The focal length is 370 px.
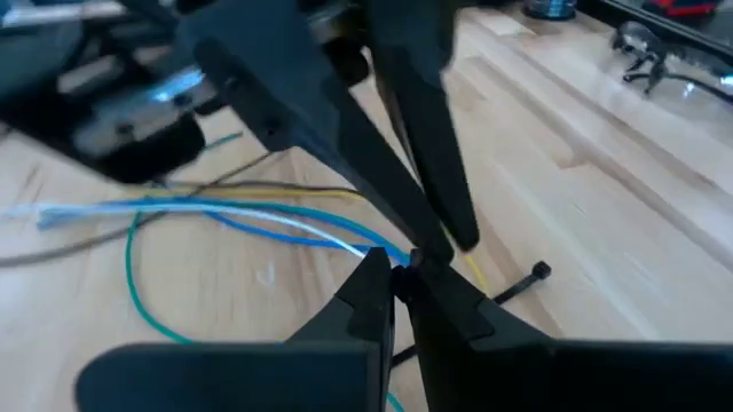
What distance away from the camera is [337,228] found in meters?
0.23

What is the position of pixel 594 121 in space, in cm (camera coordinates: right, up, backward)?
(18.6, 6.6, -29.7)

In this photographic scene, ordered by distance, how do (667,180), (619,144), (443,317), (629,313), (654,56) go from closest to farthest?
1. (443,317)
2. (629,313)
3. (667,180)
4. (619,144)
5. (654,56)

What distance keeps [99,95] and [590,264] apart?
23.0cm

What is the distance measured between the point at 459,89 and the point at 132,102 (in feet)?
0.94

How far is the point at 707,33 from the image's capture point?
35.7 cm

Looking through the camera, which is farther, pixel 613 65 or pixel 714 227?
pixel 613 65

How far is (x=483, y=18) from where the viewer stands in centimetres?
45.8

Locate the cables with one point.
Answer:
(229, 212)

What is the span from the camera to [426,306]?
0.08 meters

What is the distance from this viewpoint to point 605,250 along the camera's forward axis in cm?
20.9

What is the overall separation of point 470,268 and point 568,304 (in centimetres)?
5.1

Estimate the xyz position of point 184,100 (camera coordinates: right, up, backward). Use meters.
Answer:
(-0.056, 0.032, -0.114)

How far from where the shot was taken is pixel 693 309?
18.2 centimetres

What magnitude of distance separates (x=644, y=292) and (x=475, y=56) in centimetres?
28.2

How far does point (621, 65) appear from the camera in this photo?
0.36 metres

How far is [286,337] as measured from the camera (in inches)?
7.00

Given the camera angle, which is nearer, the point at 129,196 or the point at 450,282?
the point at 450,282
